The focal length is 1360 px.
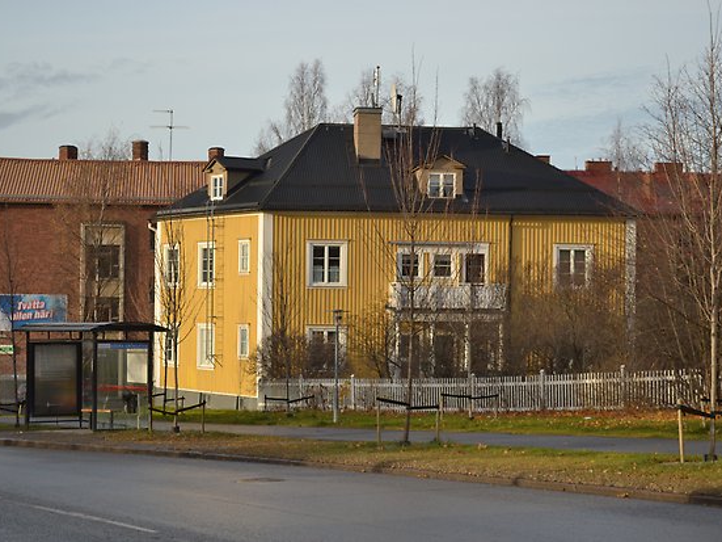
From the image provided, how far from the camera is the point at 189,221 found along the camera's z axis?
56.5 m

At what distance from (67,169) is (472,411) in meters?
43.2

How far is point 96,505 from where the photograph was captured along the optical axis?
17.6 meters

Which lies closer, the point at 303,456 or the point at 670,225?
the point at 303,456

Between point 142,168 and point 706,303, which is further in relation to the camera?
point 142,168

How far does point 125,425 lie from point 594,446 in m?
14.6

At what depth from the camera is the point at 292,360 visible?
49.0 m

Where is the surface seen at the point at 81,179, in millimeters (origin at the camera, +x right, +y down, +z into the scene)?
(-14776, -4856, 72241)

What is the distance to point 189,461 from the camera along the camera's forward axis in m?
26.7

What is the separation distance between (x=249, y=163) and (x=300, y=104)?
73.5ft

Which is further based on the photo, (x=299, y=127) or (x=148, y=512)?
(x=299, y=127)

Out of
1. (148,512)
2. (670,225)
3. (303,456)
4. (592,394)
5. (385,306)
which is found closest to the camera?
(148,512)

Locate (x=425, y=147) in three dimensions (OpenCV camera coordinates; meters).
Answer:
(2.57, -4.93, 54.51)

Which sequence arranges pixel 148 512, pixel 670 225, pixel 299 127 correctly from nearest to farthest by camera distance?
pixel 148 512 < pixel 670 225 < pixel 299 127

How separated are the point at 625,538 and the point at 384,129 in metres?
42.6

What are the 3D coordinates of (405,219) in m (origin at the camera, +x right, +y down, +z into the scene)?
(0.91, -1.04, 27.84)

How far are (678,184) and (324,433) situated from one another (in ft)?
35.1

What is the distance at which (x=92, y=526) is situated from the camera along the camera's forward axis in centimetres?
1534

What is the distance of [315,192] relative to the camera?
171ft

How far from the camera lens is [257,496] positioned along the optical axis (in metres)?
18.8

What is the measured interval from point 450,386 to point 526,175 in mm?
14215

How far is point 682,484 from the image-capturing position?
61.3ft

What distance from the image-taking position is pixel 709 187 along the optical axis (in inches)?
1105
